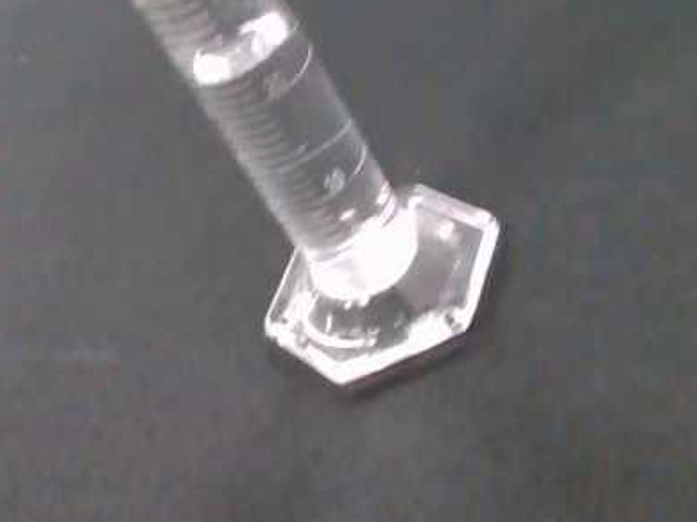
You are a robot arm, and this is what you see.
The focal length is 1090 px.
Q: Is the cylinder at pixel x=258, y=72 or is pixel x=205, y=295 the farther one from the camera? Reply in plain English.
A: Pixel x=205, y=295 is the more distant one.
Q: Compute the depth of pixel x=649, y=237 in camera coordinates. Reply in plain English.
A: Maybe 251 millimetres.
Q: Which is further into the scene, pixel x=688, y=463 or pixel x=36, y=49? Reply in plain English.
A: Pixel x=36, y=49 is further away.
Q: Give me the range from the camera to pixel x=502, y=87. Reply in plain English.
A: Somewhere near 312 millimetres.
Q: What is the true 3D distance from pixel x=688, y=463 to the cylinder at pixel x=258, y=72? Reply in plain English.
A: That's roughly 112 millimetres.
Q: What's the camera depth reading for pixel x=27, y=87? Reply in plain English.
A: It's 445 millimetres away.
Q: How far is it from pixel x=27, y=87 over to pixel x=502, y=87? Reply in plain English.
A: Around 220 millimetres, point to point.
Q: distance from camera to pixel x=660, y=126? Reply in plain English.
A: 275 millimetres.
